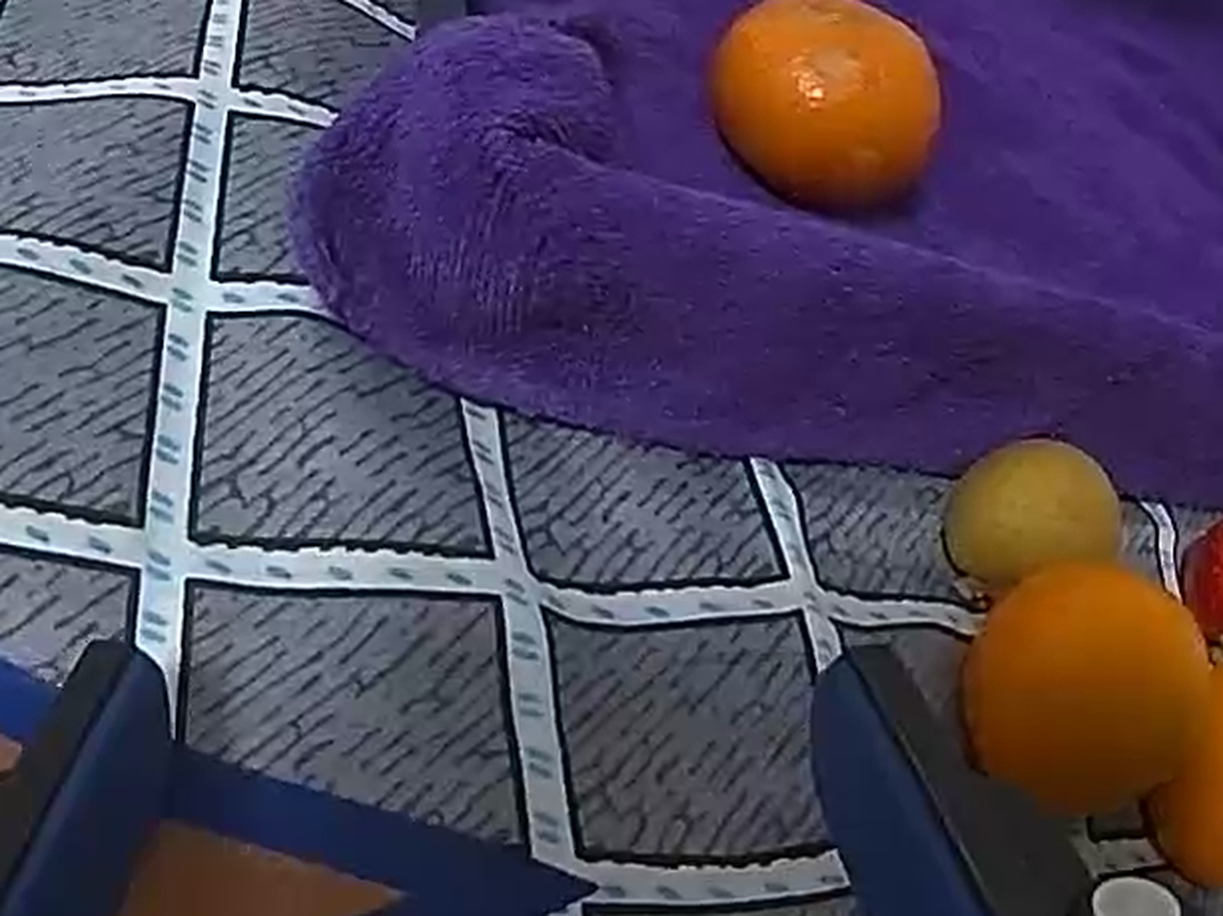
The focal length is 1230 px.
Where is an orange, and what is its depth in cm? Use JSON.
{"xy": [826, 96], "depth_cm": 20.0}
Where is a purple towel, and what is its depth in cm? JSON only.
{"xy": [1182, 232], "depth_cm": 26.9}
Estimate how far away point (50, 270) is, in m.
0.155
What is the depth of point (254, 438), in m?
0.150
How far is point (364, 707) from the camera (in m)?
0.130
